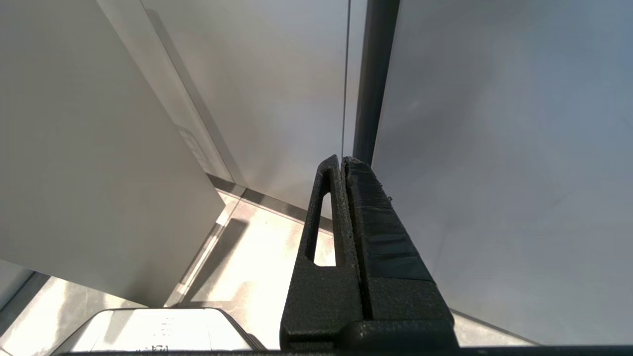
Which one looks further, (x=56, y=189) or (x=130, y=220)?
(x=130, y=220)

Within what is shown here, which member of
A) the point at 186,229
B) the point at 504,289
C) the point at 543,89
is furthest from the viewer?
the point at 186,229

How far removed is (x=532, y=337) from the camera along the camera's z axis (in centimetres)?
66.2

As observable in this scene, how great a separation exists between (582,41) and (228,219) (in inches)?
34.64

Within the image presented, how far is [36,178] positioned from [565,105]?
568 mm

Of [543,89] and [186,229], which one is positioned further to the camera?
[186,229]

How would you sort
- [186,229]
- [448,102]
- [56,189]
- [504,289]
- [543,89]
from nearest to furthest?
[543,89] → [448,102] → [56,189] → [504,289] → [186,229]

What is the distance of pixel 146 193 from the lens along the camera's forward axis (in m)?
0.58

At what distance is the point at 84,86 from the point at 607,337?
0.88m

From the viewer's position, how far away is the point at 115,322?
59.2 centimetres

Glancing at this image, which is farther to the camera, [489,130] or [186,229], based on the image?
[186,229]

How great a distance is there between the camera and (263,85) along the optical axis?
0.49m

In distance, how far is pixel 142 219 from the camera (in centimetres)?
59.8

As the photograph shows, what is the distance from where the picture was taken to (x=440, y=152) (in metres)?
0.34

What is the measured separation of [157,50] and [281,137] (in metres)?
0.25

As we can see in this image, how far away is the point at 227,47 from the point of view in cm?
45.2

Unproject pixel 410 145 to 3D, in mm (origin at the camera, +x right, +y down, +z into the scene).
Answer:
(104, -36, 346)

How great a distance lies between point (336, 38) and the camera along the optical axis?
0.37 m

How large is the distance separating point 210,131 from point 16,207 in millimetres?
364

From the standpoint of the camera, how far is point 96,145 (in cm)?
45.6

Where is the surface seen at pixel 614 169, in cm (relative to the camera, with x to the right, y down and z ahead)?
(25.3, -0.8, 26.3)

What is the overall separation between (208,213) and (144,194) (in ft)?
0.82

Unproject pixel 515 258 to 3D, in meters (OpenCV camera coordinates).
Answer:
(0.282, 0.113, 0.441)
